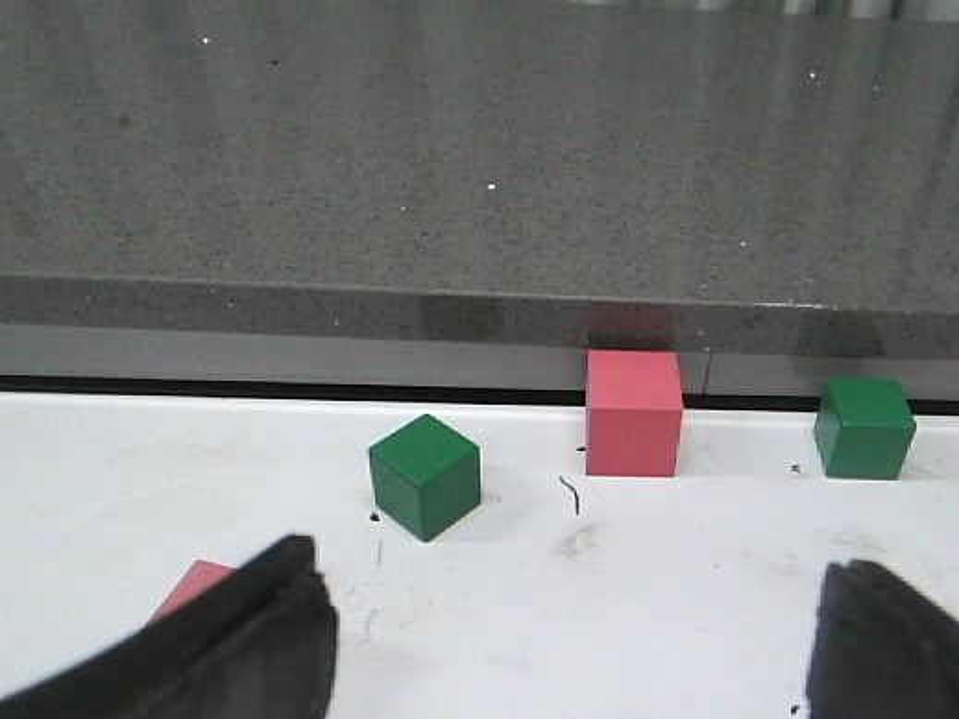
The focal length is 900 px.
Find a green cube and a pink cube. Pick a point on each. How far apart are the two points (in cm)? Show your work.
Green cube: at (425, 470), depth: about 52.9 cm
Pink cube: at (634, 387), depth: about 57.6 cm
Gap across the image: about 13.4 cm
Depth gap = 57.6 - 52.9 = 4.7 cm
Distance = sqrt(gap across the image^2 + depth gap^2) = sqrt(13.4^2 + 4.7^2) = 14.2 cm
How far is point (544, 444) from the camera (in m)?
0.620
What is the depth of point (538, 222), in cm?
66.3
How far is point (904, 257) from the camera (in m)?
0.648
